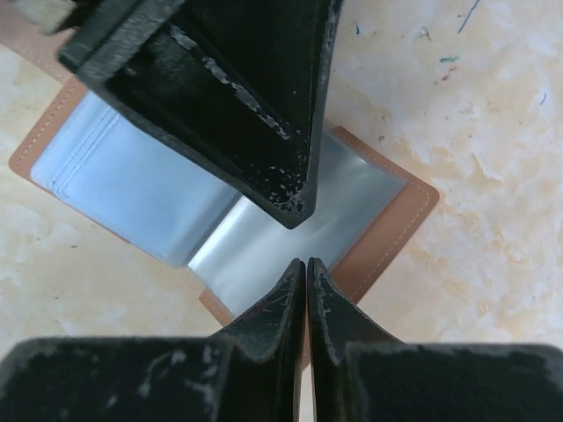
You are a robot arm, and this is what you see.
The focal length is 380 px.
As seen in the photo, which lies farther from the camera: the surface at [263, 125] or the surface at [374, 331]? surface at [263, 125]
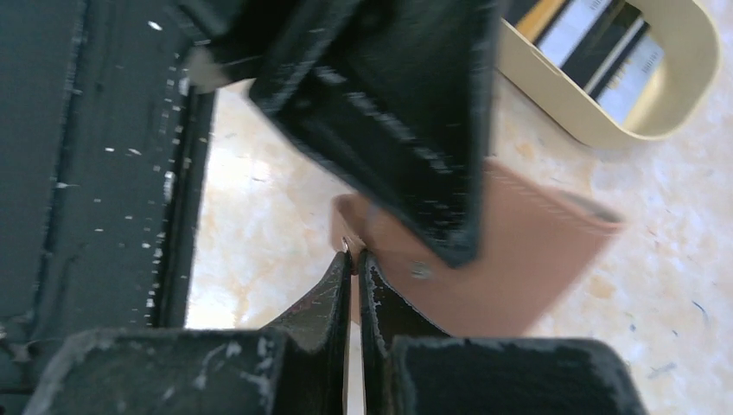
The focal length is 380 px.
As seen in the photo, which lies farther from the camera: the surface at [51, 258] or the surface at [487, 224]? surface at [51, 258]
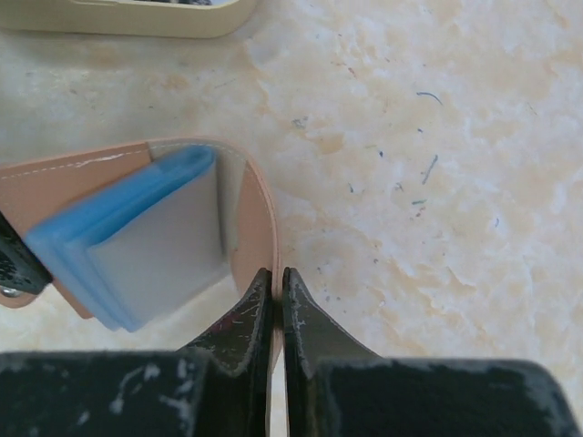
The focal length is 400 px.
As seen in the photo, which lies farther from the camera: the surface at [197, 411] or the surface at [15, 263]? surface at [15, 263]
